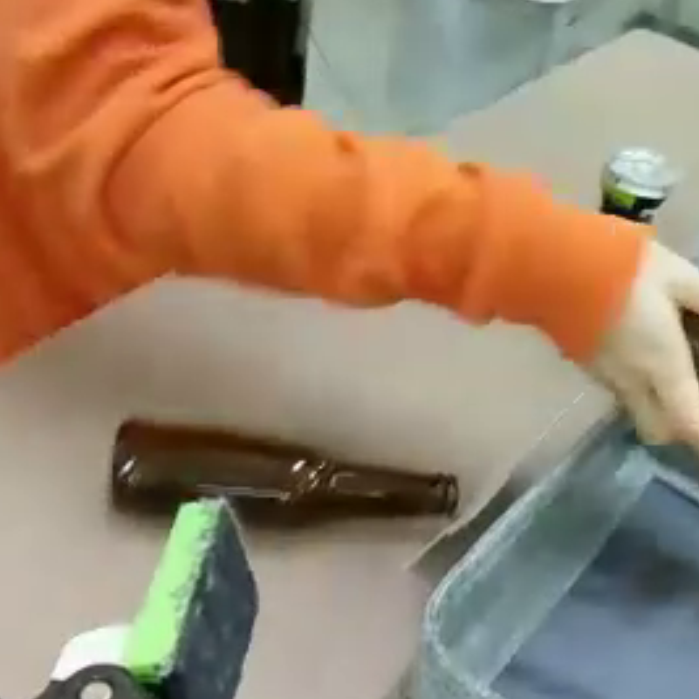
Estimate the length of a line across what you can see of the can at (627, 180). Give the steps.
Actual size ≈ 4.9 cm
Opposite edges: (604, 174), (669, 193)
Size in pixels = √((669 - 604)² + (193 - 174)²) = 68 px
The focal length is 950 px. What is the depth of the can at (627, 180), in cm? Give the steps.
Distance = focal length × actual size / size in pixels = 950 × 4.9 / 68 = 68.5 cm
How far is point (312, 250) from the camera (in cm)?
46.4
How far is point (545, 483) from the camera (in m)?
0.48
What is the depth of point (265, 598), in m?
0.48
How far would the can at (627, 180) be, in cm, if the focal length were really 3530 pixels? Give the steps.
Distance = focal length × actual size / size in pixels = 3530 × 4.9 / 68 = 254.4 cm
